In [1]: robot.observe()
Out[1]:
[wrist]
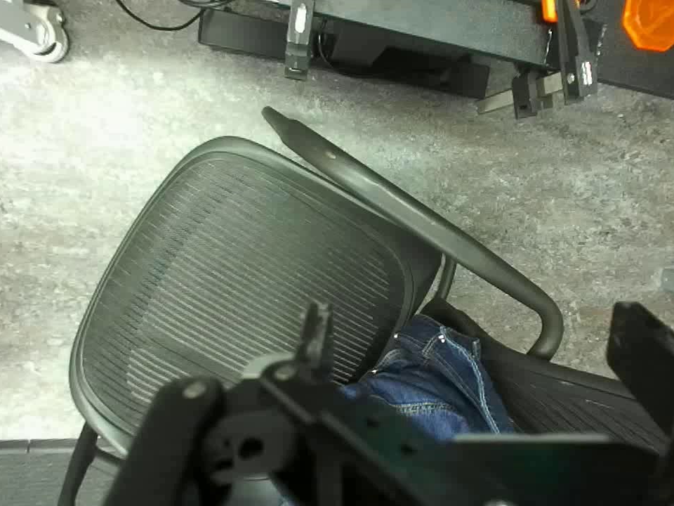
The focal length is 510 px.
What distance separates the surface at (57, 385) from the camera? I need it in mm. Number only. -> 1208
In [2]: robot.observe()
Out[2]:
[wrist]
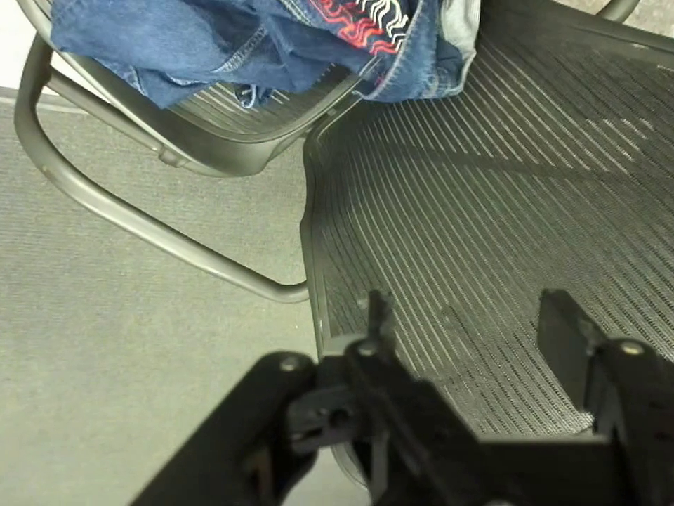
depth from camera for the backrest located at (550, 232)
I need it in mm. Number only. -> 475
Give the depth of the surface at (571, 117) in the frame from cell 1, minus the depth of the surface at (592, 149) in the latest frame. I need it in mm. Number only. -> 708
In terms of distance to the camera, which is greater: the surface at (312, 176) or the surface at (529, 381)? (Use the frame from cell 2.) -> surface at (312, 176)
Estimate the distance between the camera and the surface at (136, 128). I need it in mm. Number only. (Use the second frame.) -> 702
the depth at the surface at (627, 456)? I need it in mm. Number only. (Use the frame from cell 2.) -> 80
